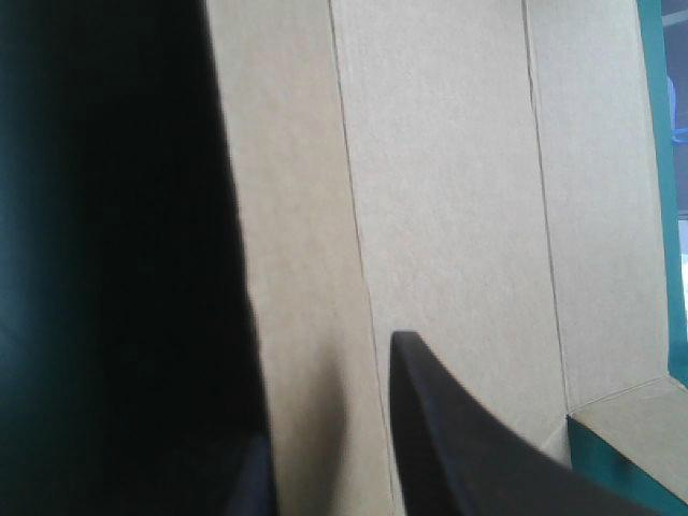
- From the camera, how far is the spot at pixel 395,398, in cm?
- 10.7 cm
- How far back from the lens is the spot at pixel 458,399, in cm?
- 8.7 cm
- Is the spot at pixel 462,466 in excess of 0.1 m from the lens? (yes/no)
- No
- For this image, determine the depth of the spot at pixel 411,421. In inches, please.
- 3.6 in
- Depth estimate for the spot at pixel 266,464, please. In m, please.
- 0.074 m
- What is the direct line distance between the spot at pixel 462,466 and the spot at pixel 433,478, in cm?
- 0.7 cm
